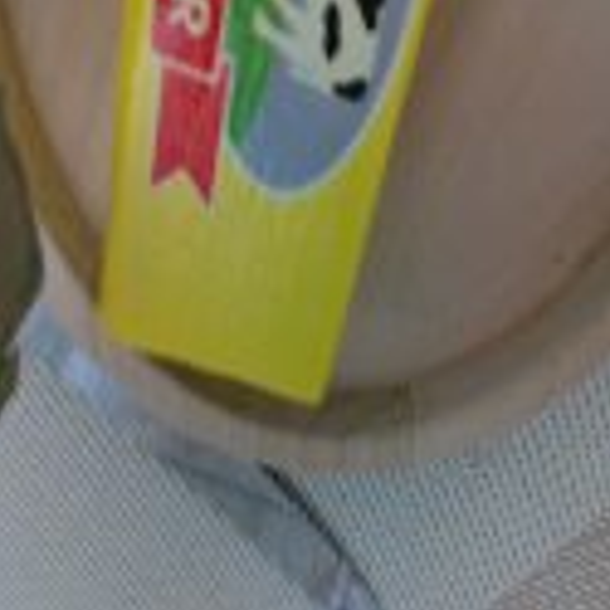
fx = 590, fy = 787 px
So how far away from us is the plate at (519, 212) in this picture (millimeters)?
About 103 millimeters.

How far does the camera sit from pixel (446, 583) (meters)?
About 0.143 meters.

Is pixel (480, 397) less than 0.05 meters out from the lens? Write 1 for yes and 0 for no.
0

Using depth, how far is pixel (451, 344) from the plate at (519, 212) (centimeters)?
About 2.1 centimeters.

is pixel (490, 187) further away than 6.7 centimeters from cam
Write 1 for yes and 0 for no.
1

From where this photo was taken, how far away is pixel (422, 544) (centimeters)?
About 13.8 centimeters.

